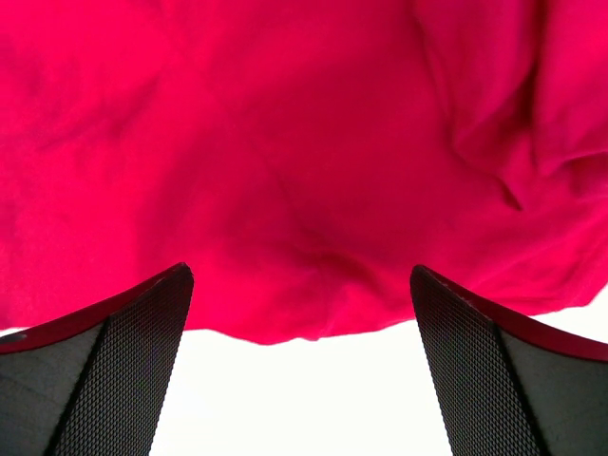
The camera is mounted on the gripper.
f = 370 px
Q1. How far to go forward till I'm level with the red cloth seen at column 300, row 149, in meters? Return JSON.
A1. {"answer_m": 0.036}

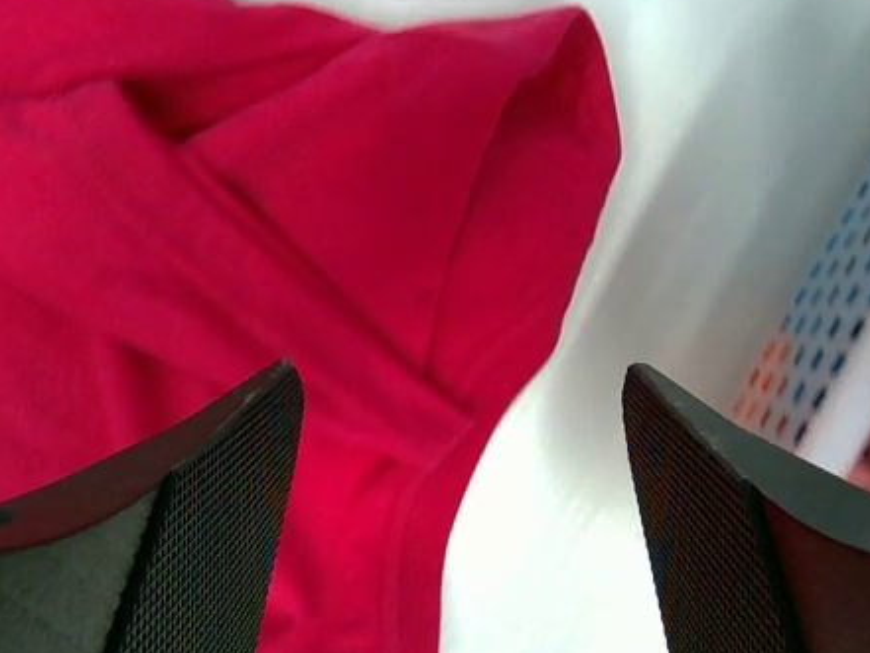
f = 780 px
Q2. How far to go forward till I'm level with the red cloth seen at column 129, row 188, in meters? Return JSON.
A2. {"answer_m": 0.077}

